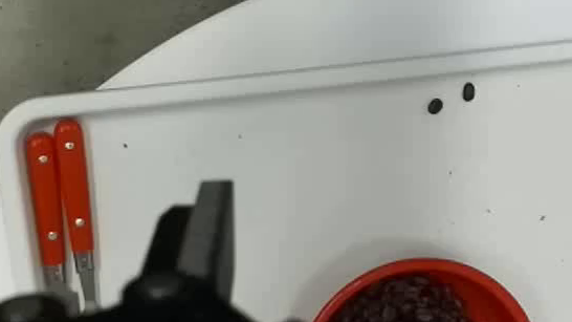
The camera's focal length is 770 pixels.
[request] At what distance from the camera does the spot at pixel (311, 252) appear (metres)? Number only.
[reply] 0.532
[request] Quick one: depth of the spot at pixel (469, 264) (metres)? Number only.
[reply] 0.551
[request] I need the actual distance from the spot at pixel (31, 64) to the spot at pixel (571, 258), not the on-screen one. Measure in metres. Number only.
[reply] 0.930
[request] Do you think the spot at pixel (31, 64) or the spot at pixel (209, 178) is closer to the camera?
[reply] spot at pixel (209, 178)
